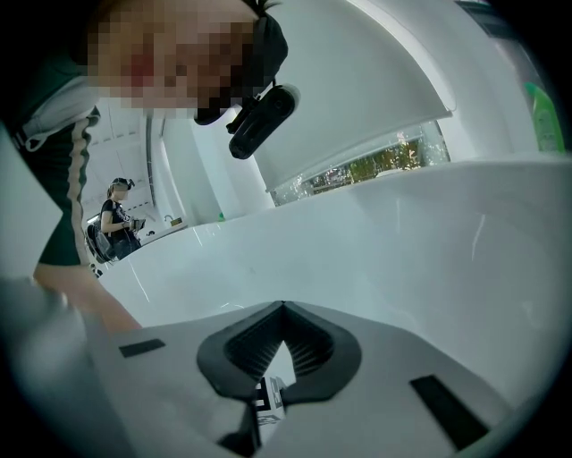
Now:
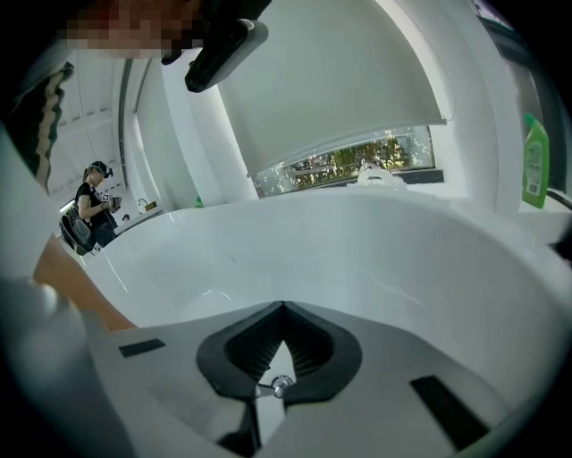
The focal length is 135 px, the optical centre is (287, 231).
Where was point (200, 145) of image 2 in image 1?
[222, 163]
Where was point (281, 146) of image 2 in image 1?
[296, 160]
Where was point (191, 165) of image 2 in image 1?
[214, 182]
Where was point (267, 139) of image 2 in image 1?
[283, 155]
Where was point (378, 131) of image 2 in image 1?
[389, 136]
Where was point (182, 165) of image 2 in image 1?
[206, 184]
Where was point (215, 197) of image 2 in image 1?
[236, 211]
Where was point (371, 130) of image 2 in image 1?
[381, 133]
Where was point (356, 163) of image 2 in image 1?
[373, 174]
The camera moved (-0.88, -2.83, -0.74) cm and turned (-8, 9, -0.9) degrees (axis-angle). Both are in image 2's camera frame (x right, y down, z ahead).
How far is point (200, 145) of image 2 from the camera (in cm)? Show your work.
Same point in image 1: (222, 163)
Lens distortion: too large to triangulate
Estimated depth ≈ 43.9 cm
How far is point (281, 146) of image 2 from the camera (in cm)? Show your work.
Same point in image 1: (296, 160)
Lens distortion: too large to triangulate
Estimated depth ≈ 47.8 cm
